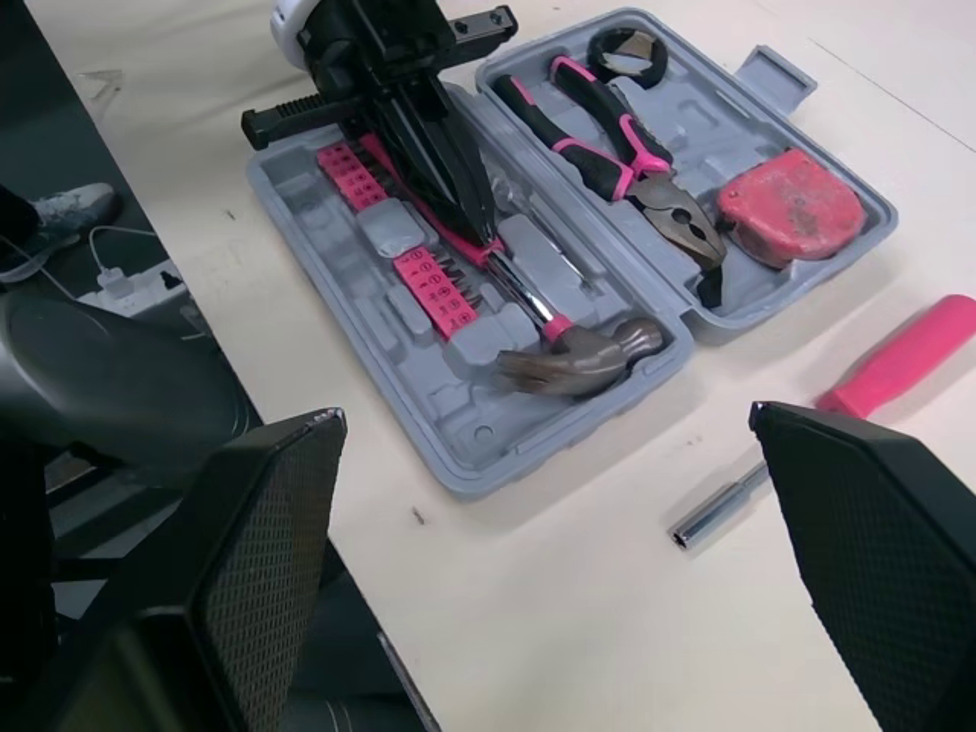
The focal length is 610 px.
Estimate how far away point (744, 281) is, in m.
0.276
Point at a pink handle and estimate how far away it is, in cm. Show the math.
Location: (909, 357)
Edge pixels: (887, 343), (917, 380)
Size in the image = √((917 − 887)² + (380 − 343)²) = 48 px
Real size ≈ 1.9 cm
Depth = focal length × real size ÷ size in the image = 610 × 1.9 ÷ 48 = 24.1 cm
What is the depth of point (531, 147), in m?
0.302
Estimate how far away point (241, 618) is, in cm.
6.3
